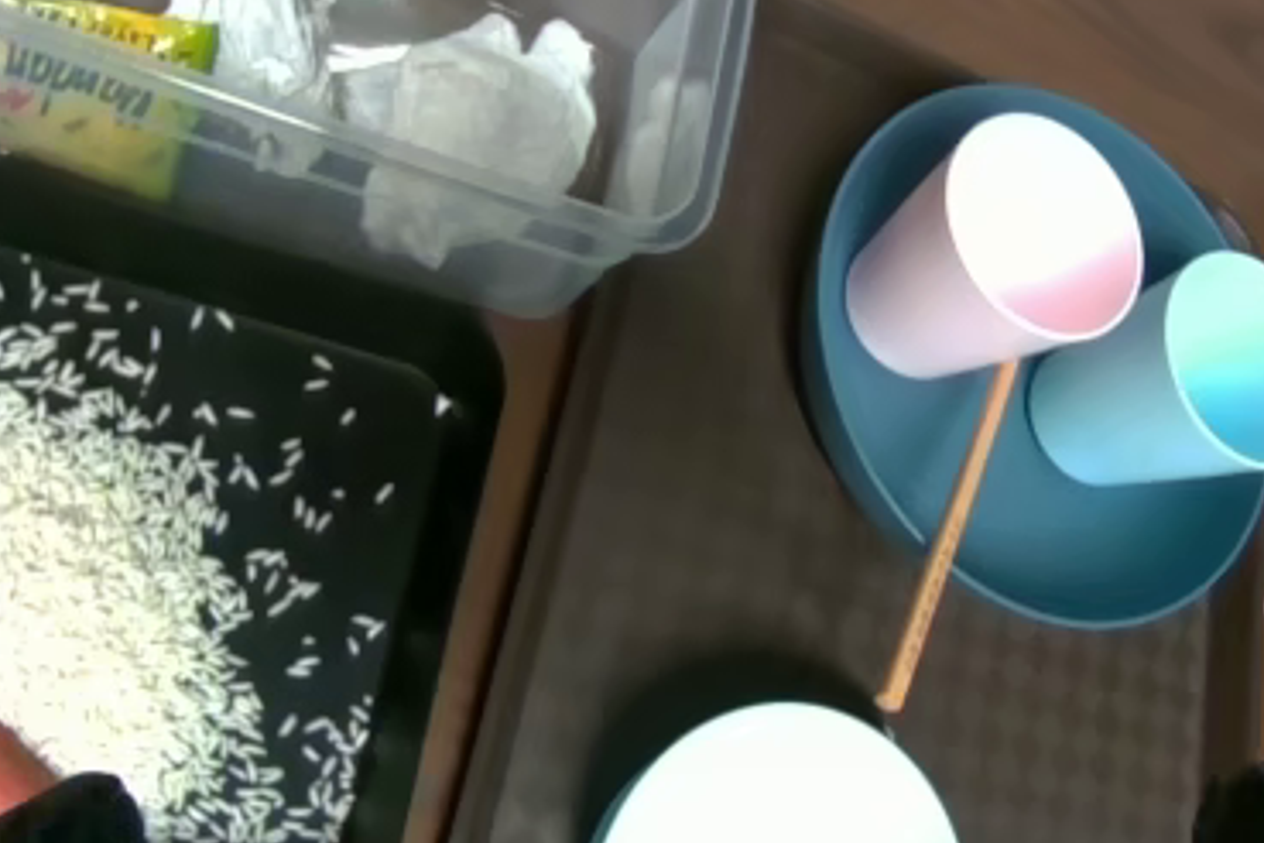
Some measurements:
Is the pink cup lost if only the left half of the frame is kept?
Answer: Yes
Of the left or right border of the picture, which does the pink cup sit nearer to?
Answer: Right
